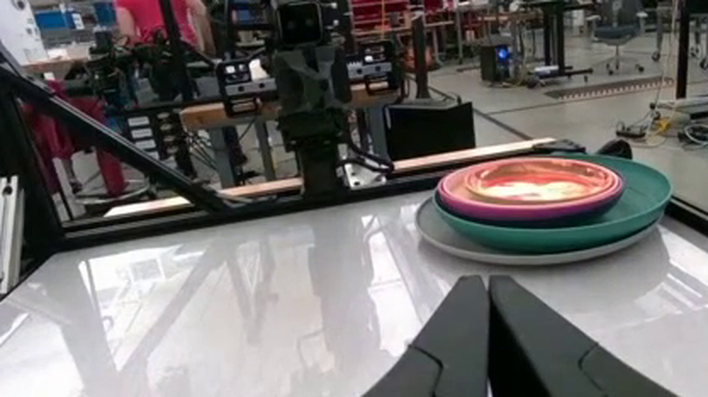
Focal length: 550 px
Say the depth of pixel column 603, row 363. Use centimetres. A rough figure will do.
The camera is separated from pixel column 603, row 363 by 7 centimeters.
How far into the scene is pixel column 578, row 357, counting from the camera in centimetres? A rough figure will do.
Seen from the camera, pixel column 578, row 357 lies at a depth of 7 centimeters.
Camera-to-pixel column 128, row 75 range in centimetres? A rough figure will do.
From the lens, pixel column 128, row 75 is about 209 centimeters away.
